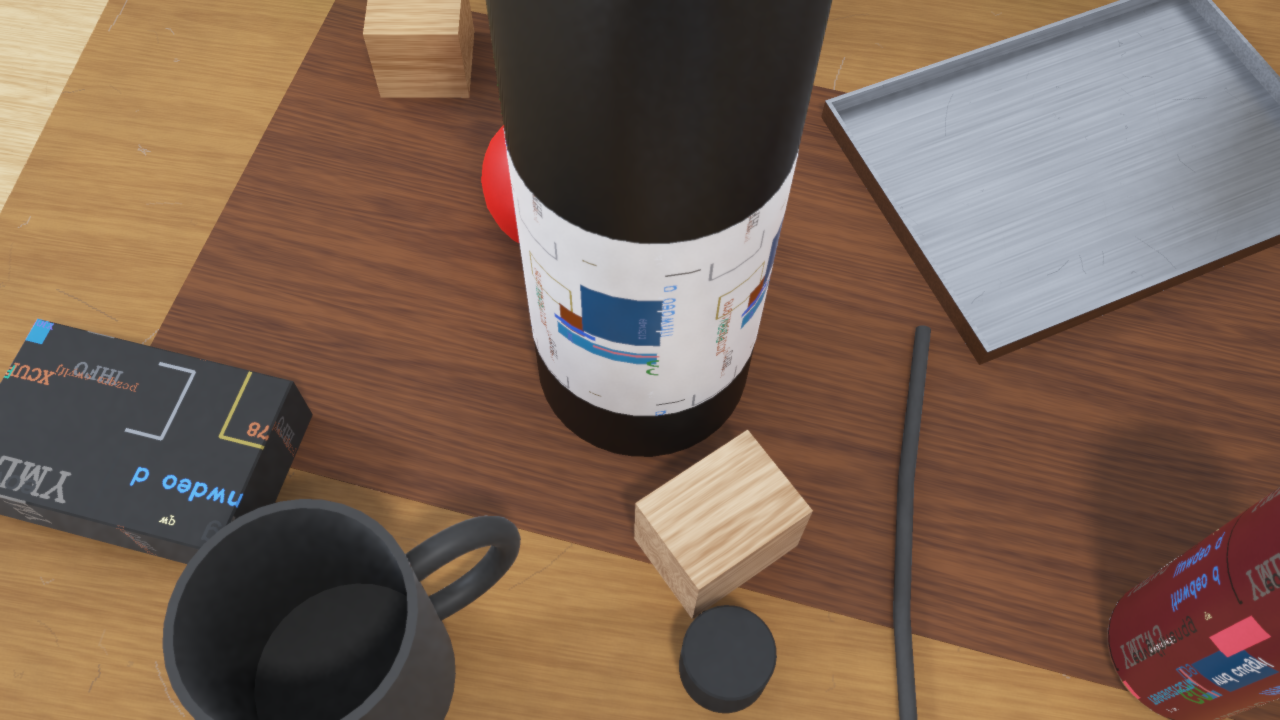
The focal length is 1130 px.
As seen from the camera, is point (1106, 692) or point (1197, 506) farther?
point (1197, 506)

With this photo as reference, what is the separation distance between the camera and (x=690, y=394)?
0.407 meters

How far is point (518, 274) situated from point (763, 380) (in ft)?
0.380

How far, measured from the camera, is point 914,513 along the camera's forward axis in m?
0.442

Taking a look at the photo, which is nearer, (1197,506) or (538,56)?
(538,56)

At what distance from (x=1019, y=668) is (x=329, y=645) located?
25.4 cm

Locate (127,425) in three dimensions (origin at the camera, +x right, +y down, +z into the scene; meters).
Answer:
(-0.191, 0.024, 0.419)

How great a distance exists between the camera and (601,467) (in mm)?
449

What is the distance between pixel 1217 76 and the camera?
1.783ft

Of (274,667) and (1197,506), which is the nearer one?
(274,667)

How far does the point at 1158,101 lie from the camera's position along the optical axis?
536mm

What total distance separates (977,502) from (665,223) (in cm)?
21.0

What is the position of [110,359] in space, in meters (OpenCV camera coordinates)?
(-0.203, 0.000, 0.431)

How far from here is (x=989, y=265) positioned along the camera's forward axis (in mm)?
492

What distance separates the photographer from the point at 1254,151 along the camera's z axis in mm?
523

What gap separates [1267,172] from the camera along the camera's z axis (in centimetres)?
51.8

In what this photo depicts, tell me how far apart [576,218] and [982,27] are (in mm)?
336
